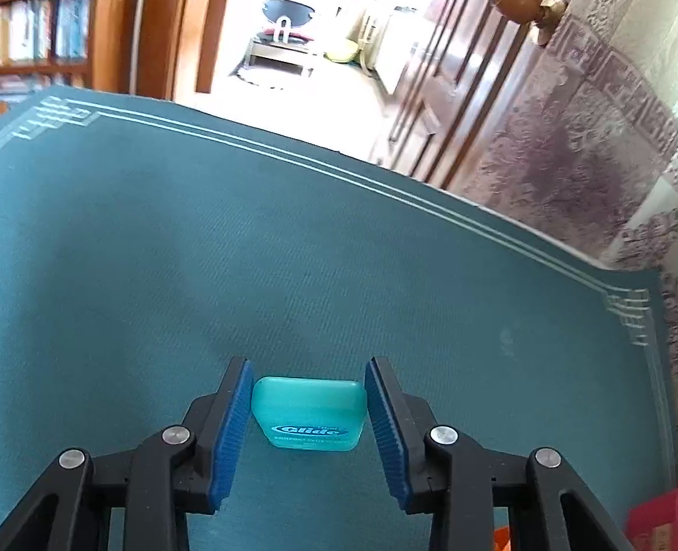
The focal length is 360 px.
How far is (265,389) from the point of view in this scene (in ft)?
0.353

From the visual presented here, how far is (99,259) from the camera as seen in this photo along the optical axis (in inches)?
6.67

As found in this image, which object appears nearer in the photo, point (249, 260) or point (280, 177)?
point (249, 260)

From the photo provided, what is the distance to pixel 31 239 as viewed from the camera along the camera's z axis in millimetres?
158

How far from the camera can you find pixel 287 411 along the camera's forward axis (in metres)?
0.106

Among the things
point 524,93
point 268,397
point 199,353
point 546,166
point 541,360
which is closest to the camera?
point 268,397

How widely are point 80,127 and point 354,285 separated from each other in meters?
0.268

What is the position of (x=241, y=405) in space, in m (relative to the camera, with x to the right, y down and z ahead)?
(-0.027, 0.037, 0.095)

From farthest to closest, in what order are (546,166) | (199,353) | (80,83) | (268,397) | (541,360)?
1. (80,83)
2. (546,166)
3. (541,360)
4. (199,353)
5. (268,397)

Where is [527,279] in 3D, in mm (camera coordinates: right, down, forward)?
(168, 3, 287)

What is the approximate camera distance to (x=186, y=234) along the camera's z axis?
201 millimetres

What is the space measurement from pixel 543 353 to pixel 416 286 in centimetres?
11.7

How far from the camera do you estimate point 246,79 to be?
2.464 m

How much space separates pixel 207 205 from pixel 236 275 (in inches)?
2.36

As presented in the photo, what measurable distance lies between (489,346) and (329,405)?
0.515 ft

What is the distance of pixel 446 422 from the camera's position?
0.587ft

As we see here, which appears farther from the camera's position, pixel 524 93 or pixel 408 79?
pixel 408 79

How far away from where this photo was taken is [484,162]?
323 mm

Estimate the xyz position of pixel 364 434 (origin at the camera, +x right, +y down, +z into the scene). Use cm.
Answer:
(1.3, 7.7, 16.2)

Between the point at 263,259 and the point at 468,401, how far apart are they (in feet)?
0.484

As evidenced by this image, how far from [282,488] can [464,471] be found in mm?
99

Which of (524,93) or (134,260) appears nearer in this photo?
(134,260)

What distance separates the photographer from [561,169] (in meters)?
0.302
